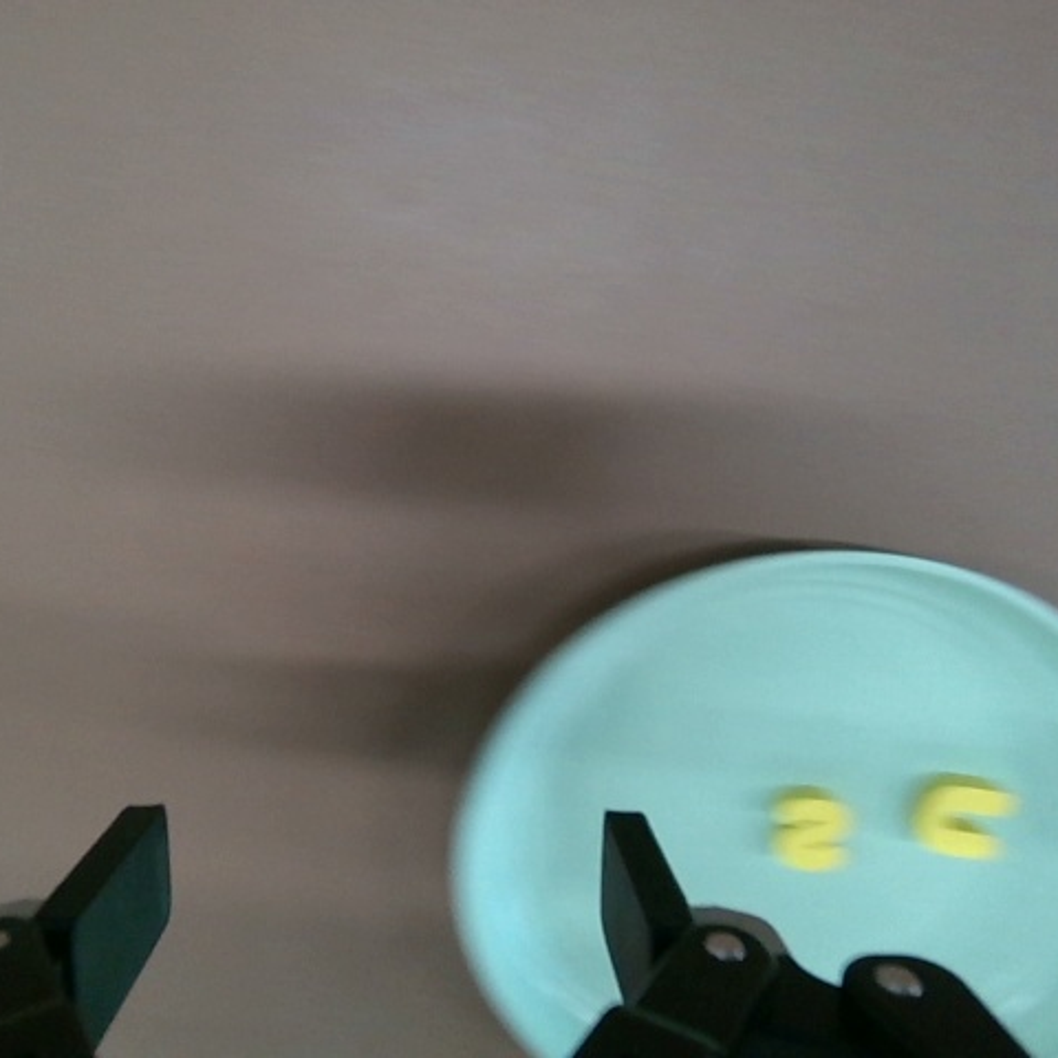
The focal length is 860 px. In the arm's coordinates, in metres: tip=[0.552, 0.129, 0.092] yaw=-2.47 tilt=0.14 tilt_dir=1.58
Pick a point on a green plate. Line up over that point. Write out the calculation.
Green plate: pixel (774, 708)
Spot straight below the gripper: (437, 657)
Offset right in the image ~ 0.100 m
Offset up in the image ~ -0.013 m
Image right, in the arm's axes = (cos(yaw), sin(yaw)) = (cos(-2.47), sin(-2.47)) = (-0.783, -0.622)
Image up, in the arm's axes = (-sin(yaw), cos(yaw)) = (0.622, -0.783)
Move = offset right * image right + offset up * image up = 0.100 * (-0.783, -0.622) + (-0.013) * (0.622, -0.783) = (-0.086, -0.052) m
Goal = tip + move = (0.552, 0.129) + (-0.086, -0.052) = (0.466, 0.077) m
Length of the move = sqrt((-0.086)**2 + (-0.052)**2) = 0.100 m
Lined up before the move (within 0.02 m)? 0.100 >= 0.02, so no
